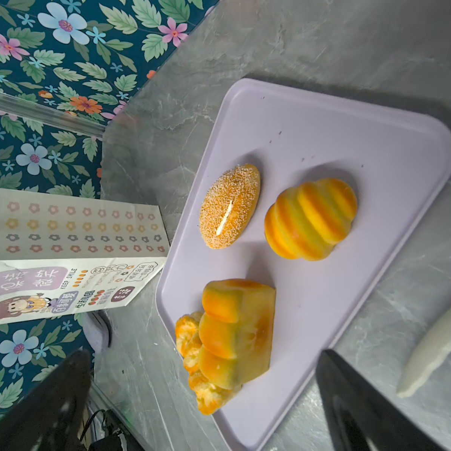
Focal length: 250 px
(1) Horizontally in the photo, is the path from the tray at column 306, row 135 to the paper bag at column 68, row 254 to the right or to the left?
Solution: left
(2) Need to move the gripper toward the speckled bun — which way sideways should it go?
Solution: right
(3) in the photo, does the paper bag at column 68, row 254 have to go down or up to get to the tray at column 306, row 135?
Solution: up
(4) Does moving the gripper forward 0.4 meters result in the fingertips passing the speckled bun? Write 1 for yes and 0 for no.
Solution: 1
